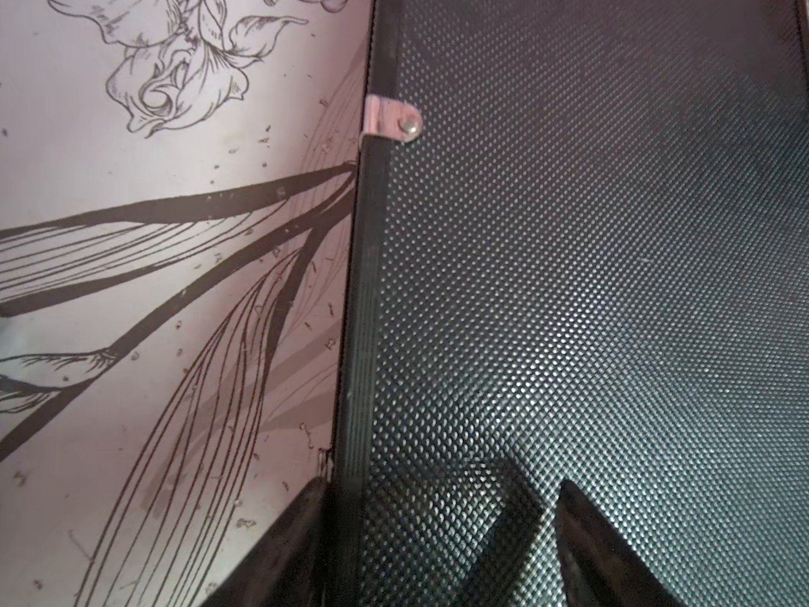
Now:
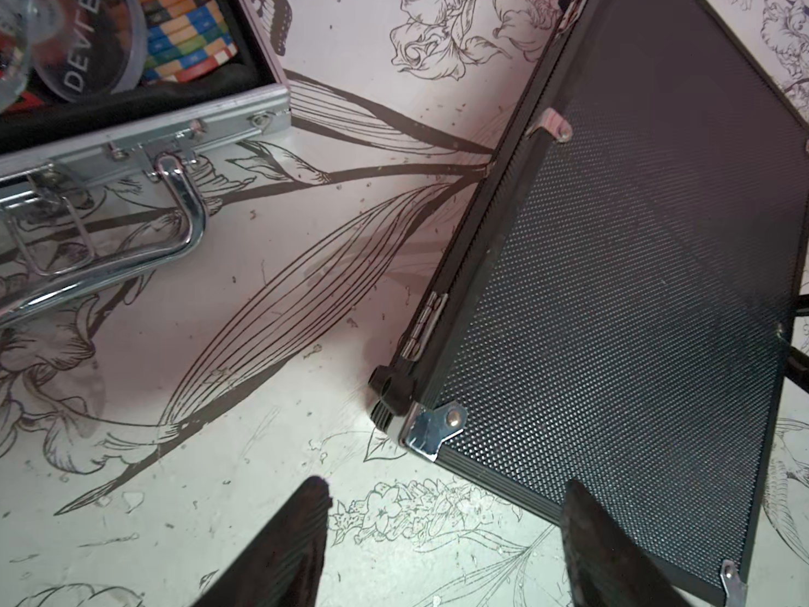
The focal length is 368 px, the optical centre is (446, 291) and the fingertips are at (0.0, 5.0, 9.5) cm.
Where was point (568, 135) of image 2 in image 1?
[414, 120]
